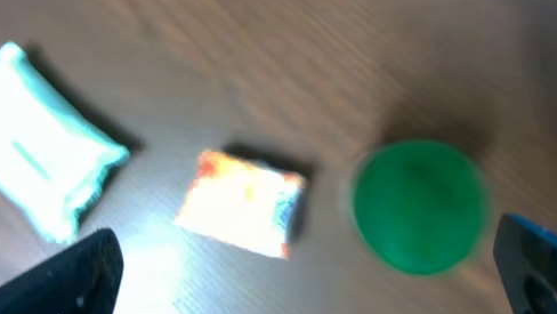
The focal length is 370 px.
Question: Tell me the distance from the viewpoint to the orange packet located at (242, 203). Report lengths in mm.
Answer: About 239 mm

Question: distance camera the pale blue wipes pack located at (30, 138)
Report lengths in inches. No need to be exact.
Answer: About 10 in

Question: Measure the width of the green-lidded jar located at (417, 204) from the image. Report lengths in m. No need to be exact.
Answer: About 0.07 m

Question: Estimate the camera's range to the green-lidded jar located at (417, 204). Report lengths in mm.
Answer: About 181 mm

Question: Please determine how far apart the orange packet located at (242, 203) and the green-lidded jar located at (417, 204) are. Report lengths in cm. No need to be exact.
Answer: About 11 cm

